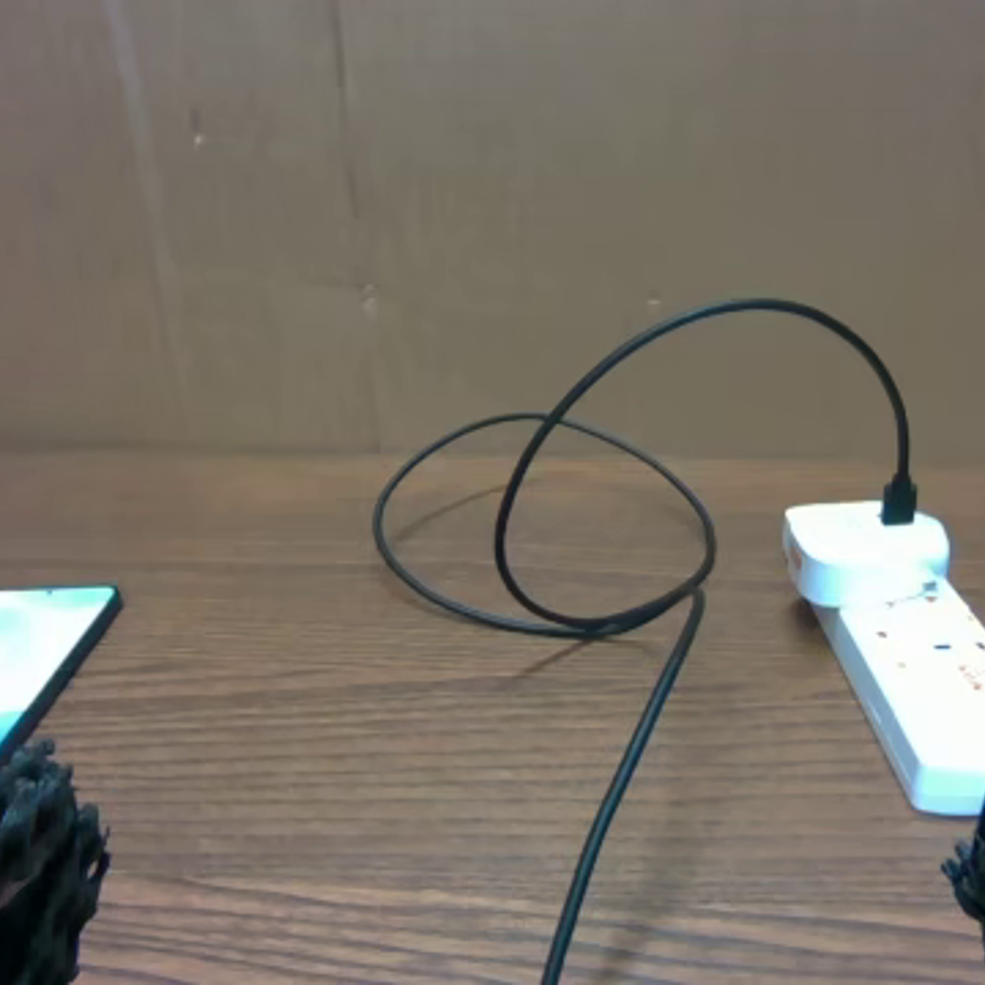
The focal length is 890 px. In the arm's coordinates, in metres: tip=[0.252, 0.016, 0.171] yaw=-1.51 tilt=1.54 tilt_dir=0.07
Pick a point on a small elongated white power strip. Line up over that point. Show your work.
Small elongated white power strip: pixel (967, 718)
Spot straight below the gripper: below the image
Offset right in the image ≈ 0.156 m
Offset up in the image ≈ 0.197 m
Image right, in the arm's axes = (cos(yaw), sin(yaw)) = (cos(-1.51), sin(-1.51)) = (0.061, -0.998)
Image up, in the arm's axes = (-sin(yaw), cos(yaw)) = (0.998, 0.061)
Move = offset right * image right + offset up * image up = 0.156 * (0.061, -0.998) + 0.197 * (0.998, 0.061) = (0.206, -0.144) m
Goal = tip + move = (0.252, 0.016) + (0.206, -0.144) = (0.458, -0.128) m
Length of the move = sqrt(0.206^2 + (-0.144)^2) = 0.251 m
Already lined up (within 0.02 m)? 0.251 >= 0.02, so no
